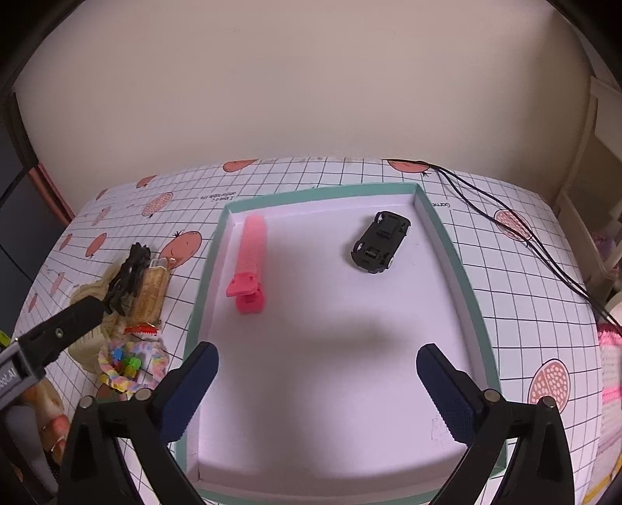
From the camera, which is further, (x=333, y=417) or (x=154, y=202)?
(x=154, y=202)

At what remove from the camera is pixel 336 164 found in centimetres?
34.0

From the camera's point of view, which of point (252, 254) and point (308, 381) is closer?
point (308, 381)

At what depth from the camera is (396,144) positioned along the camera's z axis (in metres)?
0.357

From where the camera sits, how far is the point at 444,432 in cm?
12.9

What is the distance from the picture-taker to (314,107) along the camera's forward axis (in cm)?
33.7

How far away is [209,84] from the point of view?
1.041 feet

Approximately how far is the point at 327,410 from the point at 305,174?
308 millimetres

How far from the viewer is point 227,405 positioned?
0.533ft

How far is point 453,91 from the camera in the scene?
24.4cm

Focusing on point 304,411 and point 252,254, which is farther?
point 252,254

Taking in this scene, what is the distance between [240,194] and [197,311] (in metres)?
0.208

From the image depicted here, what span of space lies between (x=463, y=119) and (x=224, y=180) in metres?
0.421

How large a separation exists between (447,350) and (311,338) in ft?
0.371

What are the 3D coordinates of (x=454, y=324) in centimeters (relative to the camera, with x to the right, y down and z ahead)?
(11.9, 4.3, 17.8)

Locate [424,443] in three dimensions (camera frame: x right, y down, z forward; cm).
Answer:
(7.9, 12.3, 12.7)

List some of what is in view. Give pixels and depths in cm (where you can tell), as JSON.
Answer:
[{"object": "pastel braided ring", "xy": [132, 367]}, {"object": "pink clip-like toy", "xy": [251, 264], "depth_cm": 20.9}, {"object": "green-rimmed white tray", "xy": [451, 249], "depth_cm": 19.2}, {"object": "small black toy car", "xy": [381, 241], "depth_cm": 20.7}]

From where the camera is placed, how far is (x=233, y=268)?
0.795 feet
